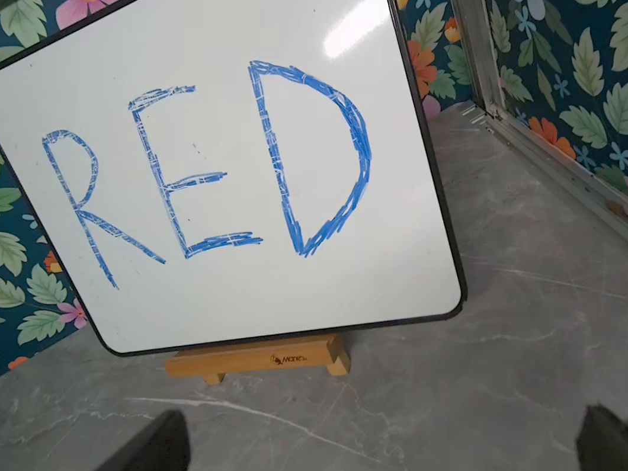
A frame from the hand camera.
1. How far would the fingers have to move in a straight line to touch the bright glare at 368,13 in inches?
9.6 inches
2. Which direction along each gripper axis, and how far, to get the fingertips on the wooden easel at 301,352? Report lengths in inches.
2.5 inches to the left; 7.1 inches down; 7.8 inches forward
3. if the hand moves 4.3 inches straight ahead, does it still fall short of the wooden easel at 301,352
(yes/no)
Yes
